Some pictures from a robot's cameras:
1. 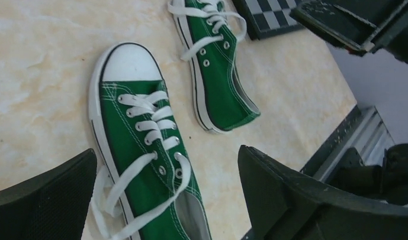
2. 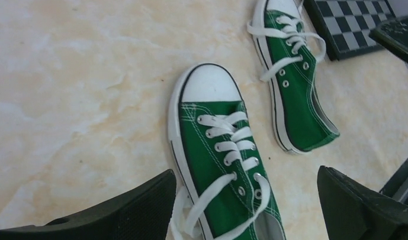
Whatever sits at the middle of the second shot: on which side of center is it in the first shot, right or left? left
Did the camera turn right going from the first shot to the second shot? no
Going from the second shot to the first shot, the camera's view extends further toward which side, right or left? right
